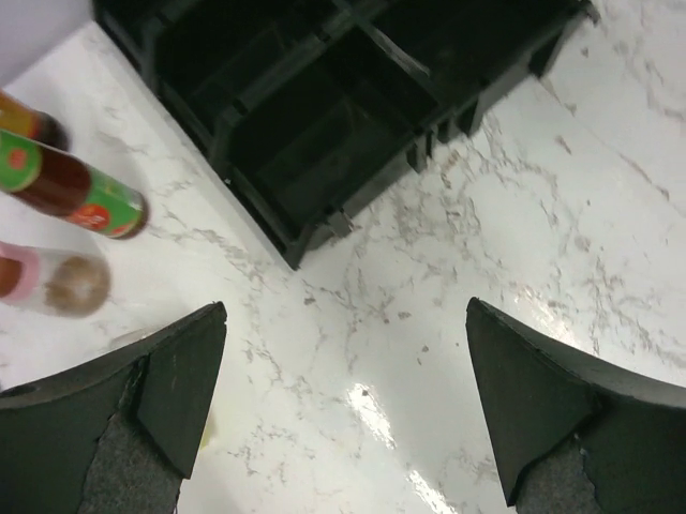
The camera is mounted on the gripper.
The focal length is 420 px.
Give me the range from the camera to the spot at pixel (x=34, y=288). Tell me briefly. -> Maybe 0.336m.
Give me the range from the camera to the spot at pixel (x=438, y=399). Tell me briefly. -> Maybe 0.351m.
Give me the range from the camera to the spot at pixel (x=18, y=407). Tell me briefly. -> Maybe 0.061m.
Give me the range from the camera to the spot at pixel (x=567, y=496). Tell me briefly. -> Maybe 0.081m.
Give me the range from the camera to the spot at pixel (x=92, y=409). Tell me briefly. -> Maybe 0.074m.
